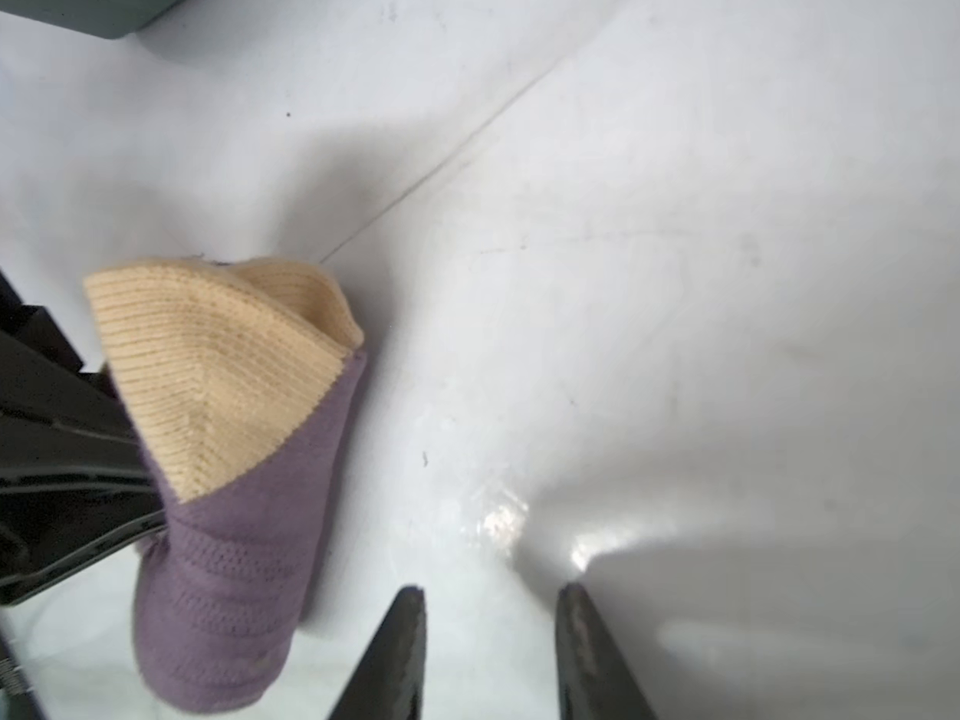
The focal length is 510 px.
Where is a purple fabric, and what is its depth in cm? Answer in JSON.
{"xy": [226, 570], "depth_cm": 11.2}
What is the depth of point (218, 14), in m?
0.158
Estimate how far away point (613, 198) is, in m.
0.086
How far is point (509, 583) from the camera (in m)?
0.107
